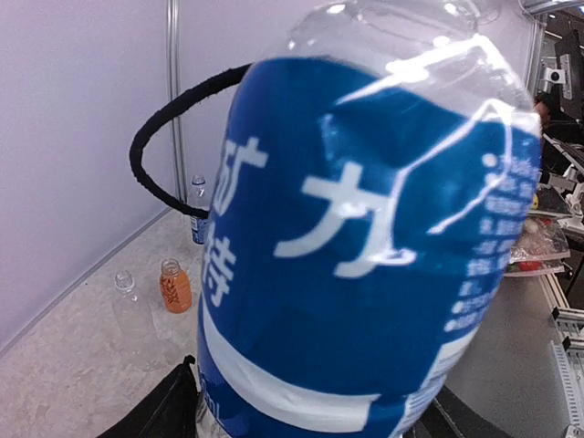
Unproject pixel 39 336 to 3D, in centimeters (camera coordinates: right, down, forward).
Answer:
(-55.9, 25.7, 52.4)

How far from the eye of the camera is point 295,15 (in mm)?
735

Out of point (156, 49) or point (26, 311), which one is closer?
point (26, 311)

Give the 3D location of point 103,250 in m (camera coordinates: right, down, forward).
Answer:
(-0.538, 0.087, 0.805)

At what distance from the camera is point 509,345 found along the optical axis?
58.4 centimetres

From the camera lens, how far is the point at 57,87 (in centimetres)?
53.9

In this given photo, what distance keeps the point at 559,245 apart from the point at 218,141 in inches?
43.70

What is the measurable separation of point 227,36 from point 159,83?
256 millimetres

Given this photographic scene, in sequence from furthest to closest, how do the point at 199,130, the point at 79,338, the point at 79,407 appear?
the point at 199,130
the point at 79,338
the point at 79,407

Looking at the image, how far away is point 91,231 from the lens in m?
0.748

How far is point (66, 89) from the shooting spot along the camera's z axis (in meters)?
0.566

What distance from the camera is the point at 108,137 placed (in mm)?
738

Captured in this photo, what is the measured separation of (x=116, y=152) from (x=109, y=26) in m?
0.346

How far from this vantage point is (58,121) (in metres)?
0.573

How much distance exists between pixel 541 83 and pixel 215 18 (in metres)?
0.908

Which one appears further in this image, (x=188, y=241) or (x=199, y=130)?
(x=199, y=130)

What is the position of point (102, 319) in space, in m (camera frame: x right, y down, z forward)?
(-0.419, 0.220, 0.601)

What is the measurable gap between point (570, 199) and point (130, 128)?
1.727m

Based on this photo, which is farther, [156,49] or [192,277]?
[156,49]

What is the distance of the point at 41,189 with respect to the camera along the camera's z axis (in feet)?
1.864

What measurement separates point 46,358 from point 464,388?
32.96 inches

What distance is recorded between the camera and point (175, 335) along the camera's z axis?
59.7 cm

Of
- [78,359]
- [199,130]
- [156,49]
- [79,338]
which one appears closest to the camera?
[78,359]
